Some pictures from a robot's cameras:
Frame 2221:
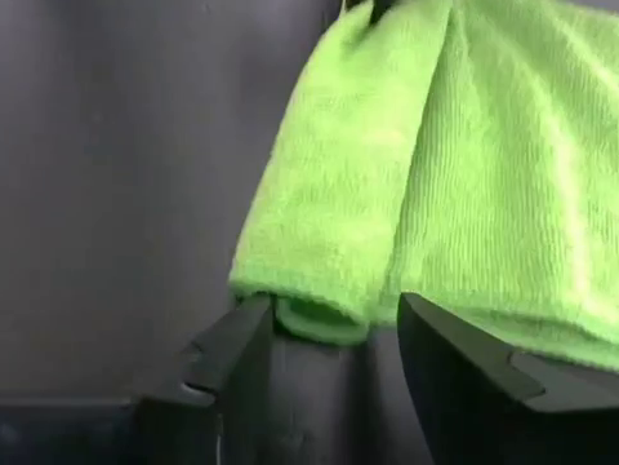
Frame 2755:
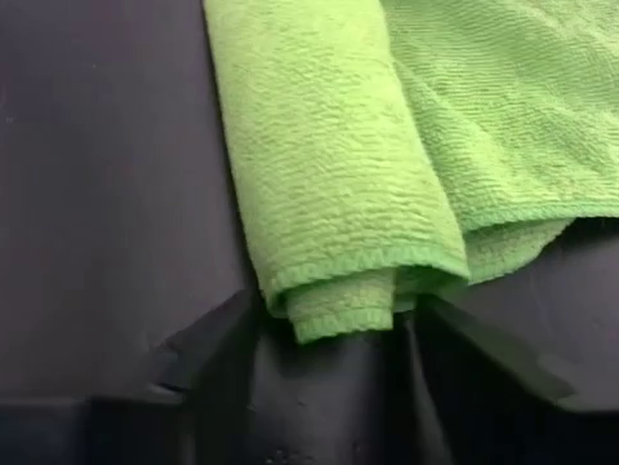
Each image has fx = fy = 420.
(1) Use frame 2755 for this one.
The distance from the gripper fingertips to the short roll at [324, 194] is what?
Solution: 3.0 cm
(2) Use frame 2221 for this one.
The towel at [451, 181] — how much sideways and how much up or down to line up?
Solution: Right by 4.5 cm, up by 2.0 cm
